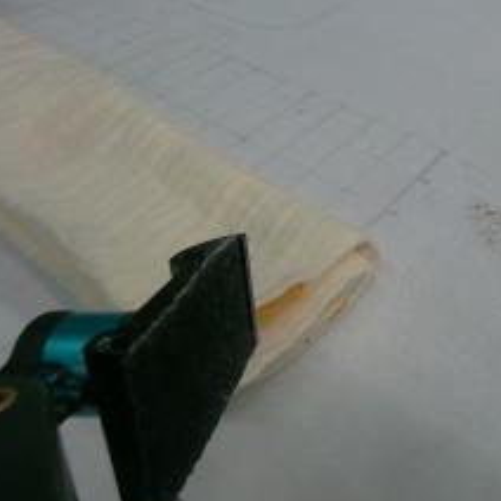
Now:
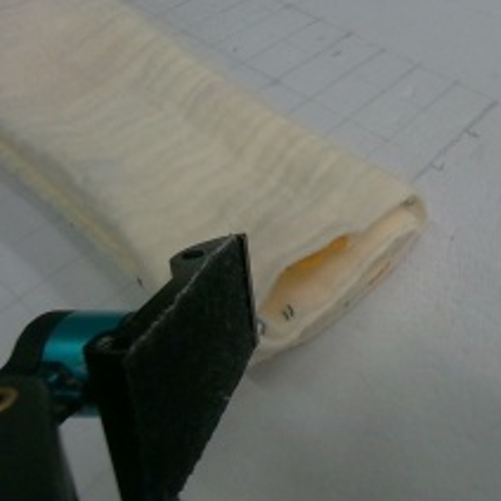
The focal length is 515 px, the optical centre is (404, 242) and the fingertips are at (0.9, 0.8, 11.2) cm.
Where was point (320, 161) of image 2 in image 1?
[279, 216]
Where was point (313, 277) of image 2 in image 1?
[272, 321]
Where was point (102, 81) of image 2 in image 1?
[86, 149]
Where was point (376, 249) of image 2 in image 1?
[331, 291]
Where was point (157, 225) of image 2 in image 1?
[135, 282]
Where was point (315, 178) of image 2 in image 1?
[274, 232]
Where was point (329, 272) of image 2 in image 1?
[287, 315]
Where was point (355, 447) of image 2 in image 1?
[317, 470]
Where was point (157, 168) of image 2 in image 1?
[135, 229]
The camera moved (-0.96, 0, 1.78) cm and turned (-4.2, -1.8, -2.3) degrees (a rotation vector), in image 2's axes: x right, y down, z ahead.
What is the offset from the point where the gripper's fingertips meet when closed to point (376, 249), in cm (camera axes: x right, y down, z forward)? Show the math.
In image 1: (331, 291)
Lens distortion: small
Corrected for the turn = (331, 291) rotated by (4.2, 1.8, 2.3) degrees = (347, 250)
Parallax in x = 347 - 376 = -29 px
Pixels from centre = 347 - 404 = -57 px
Depth = (focal length · move right - pixels from centre · move ahead) / parallax = (515 · (-0.96) - (-57) · 1.78) / (-29) = (-494.4 - (-101.46)) / (-29) = -392.94 / (-29) = 13.5 cm
Right of the camera = (x - centre x) · depth / focal length = (376 - 404) · 13.5 / 515 = -0.7 cm
Down from the camera = (y - centre y) · depth / focal length = (249 - 242) · 13.5 / 515 = 0.2 cm
From the fingertips = (right, down, depth) - fingertips = (-0.7, 0.2, 13.5) - (0.9, 0.8, 11.2) = (-1.6, -0.6, 2.3) cm
Between the fingers? no
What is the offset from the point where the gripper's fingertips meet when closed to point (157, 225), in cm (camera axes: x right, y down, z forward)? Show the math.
In image 1: (135, 282)
Lens distortion: small
Corrected for the turn = (135, 282) rotated by (4.2, 1.8, 2.3) degrees = (155, 234)
Parallax in y = 234 - 225 = 9 px, too small to triangulate
Depth ≈ 13.8 cm
Right of the camera = (x - centre x) · depth / focal length = (157 - 404) · 13.8 / 515 = -6.6 cm
Down from the camera = (y - centre y) · depth / focal length = (225 - 242) · 13.8 / 515 = -0.5 cm
From the fingertips = (right, down, depth) - fingertips = (-6.6, -0.5, 13.8) - (0.9, 0.8, 11.2) = (-7.5, -1.3, 2.6) cm
Between the fingers? no
